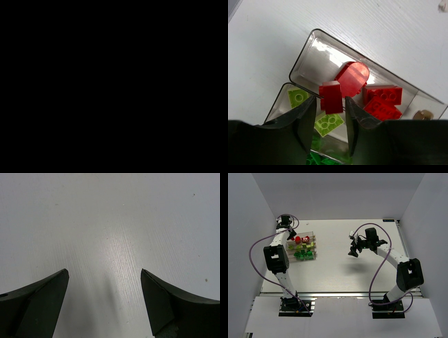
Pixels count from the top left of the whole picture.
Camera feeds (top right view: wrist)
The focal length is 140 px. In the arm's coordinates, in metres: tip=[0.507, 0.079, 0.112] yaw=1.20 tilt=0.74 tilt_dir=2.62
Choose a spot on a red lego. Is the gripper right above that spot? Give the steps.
Red lego: at (331, 97)
Where the gripper would land: (330, 98)
Error right in the picture: about -0.001 m
Error up in the picture: about 0.004 m
Picture right, in the arm's axes = (cos(yaw), sin(yaw)) = (cos(1.20), sin(1.20)) = (0.362, 0.932)
Picture up, in the arm's axes = (-sin(yaw), cos(yaw)) = (-0.932, 0.362)
Move = error right * picture right + error up * picture up = -0.001 * (0.362, 0.932) + 0.004 * (-0.932, 0.362) = (-0.004, 0.001) m
Goal = tip + move = (0.507, 0.079) + (-0.004, 0.001) = (0.503, 0.080) m
Length of the move = sqrt((-0.004)^2 + 0.001^2) = 0.004 m
Lined up (within 0.02 m)? 0.004 < 0.02, so yes
